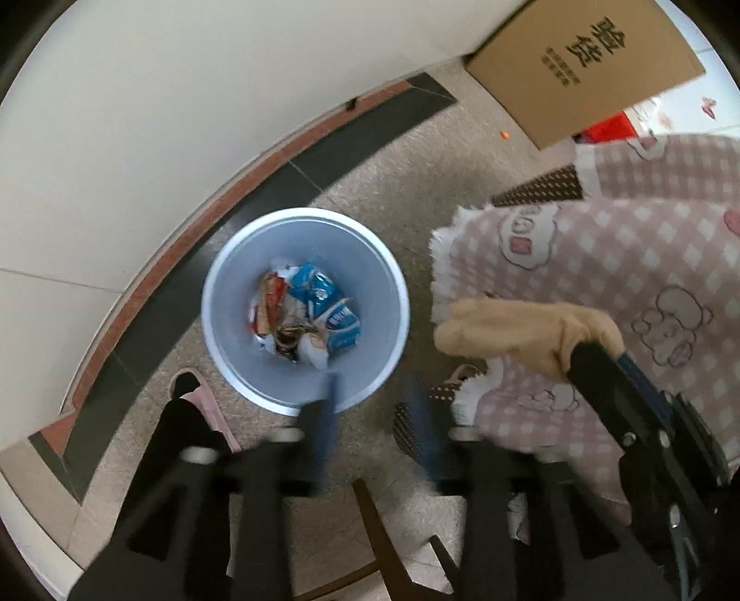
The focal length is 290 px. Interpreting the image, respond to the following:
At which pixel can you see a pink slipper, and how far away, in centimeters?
(199, 401), 45.6 centimeters

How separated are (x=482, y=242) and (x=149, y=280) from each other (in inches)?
23.74

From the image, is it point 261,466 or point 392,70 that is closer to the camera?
point 261,466

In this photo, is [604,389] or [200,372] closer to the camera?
[604,389]

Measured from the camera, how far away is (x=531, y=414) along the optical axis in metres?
0.225

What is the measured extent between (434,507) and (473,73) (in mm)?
1471

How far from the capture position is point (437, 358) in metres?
0.664

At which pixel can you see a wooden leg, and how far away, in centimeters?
[374, 522], 44.0 centimeters

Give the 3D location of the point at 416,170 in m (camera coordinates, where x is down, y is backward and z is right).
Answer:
(-0.354, -0.660, 0.114)

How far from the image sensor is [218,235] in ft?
1.708

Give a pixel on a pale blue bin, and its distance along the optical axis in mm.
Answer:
(231, 319), 378 mm

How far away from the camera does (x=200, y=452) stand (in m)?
0.065

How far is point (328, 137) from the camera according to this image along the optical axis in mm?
594

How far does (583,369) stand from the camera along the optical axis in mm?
75

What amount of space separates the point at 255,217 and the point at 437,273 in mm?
407

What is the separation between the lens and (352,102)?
568mm

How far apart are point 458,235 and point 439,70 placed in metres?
0.869

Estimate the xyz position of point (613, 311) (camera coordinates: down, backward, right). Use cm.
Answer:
(0.2, -16.8, 19.5)

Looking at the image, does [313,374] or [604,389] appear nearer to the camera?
[604,389]

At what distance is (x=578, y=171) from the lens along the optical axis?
0.244 meters
